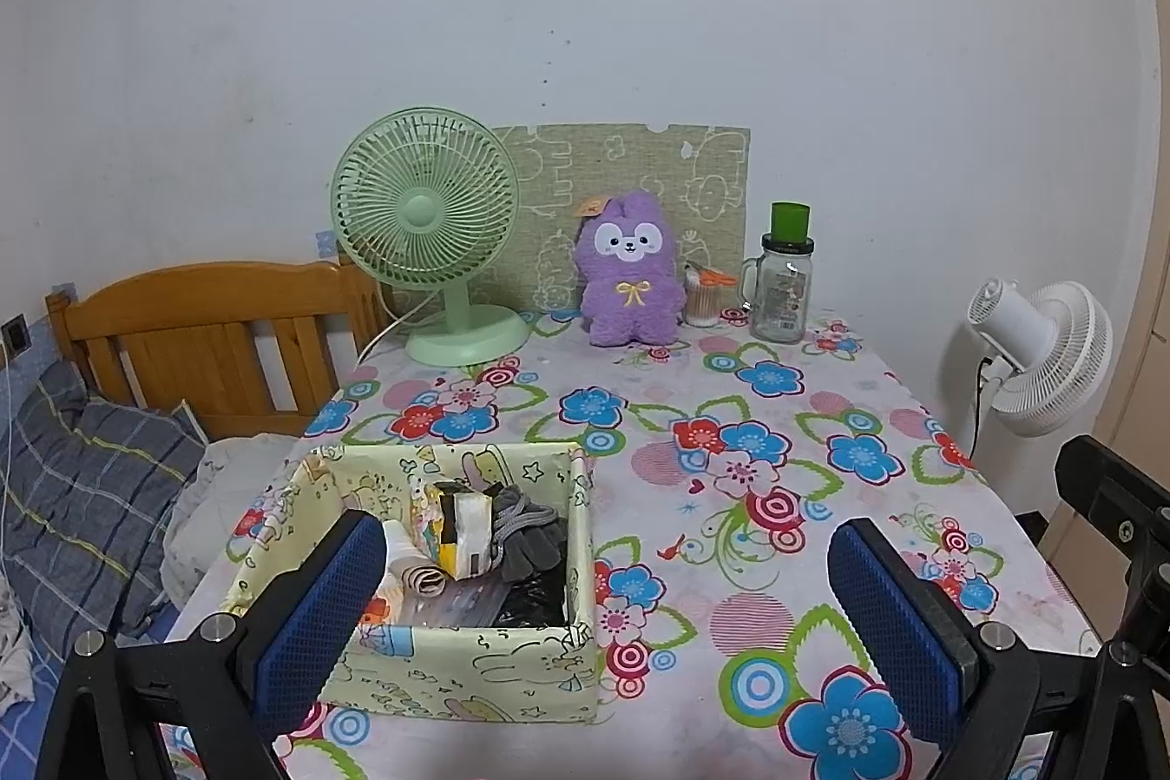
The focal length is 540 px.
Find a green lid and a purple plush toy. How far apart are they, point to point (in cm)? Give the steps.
Green lid: at (788, 215), depth ≈ 65.1 cm
Purple plush toy: at (634, 298), depth ≈ 69.5 cm
Gap in the image plane ≈ 22.8 cm
Depth gap = 69.5 − 65.1 = 4.4 cm
Straight-line distance = √(gap in the image plane² + depth gap²) = √(22.8² + 4.4²) = 23.2 cm
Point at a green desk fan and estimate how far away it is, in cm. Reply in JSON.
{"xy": [422, 195], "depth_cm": 53.3}
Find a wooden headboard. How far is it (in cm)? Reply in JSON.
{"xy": [180, 325], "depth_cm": 79.1}
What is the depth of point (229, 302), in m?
0.780
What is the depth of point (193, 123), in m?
0.663
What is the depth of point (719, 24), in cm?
65.5
